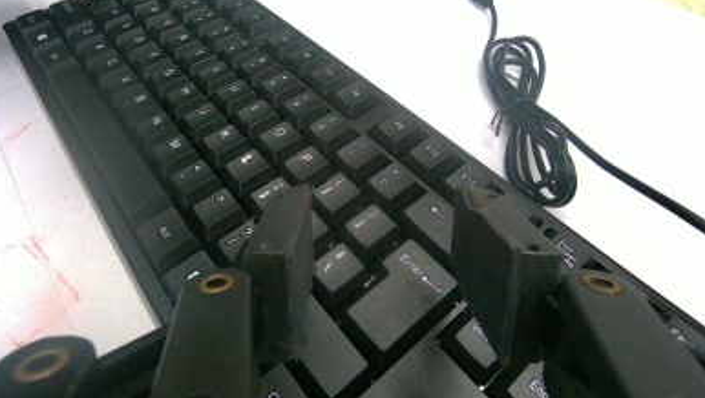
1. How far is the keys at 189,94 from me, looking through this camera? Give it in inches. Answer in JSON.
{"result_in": 7}
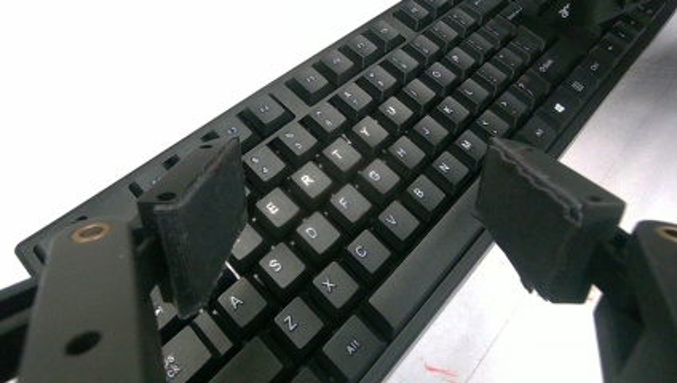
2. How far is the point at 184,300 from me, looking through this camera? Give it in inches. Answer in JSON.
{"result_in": 3}
